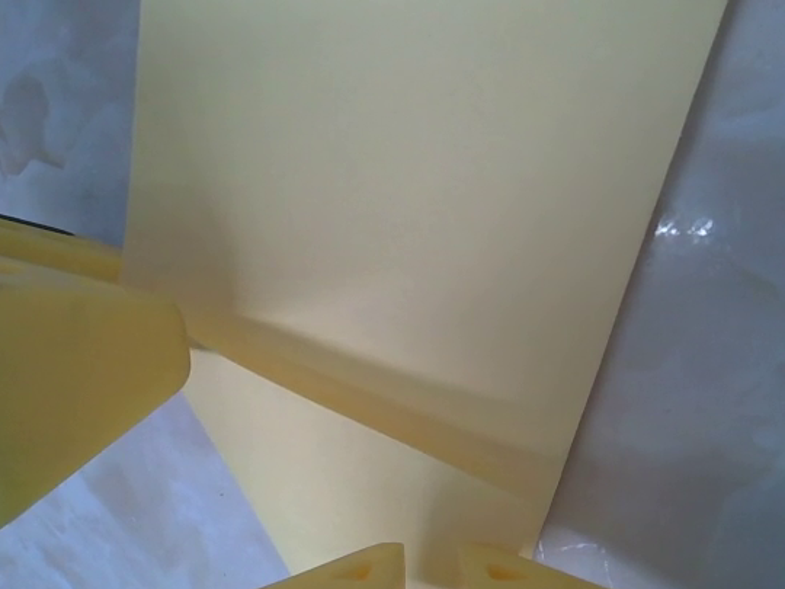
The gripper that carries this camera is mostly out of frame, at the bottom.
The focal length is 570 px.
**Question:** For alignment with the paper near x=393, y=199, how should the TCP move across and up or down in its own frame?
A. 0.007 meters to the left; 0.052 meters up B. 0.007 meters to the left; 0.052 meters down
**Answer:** A.

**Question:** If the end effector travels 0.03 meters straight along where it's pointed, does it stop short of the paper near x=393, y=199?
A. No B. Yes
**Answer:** B.

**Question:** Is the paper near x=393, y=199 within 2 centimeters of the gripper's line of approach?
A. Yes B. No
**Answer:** B.

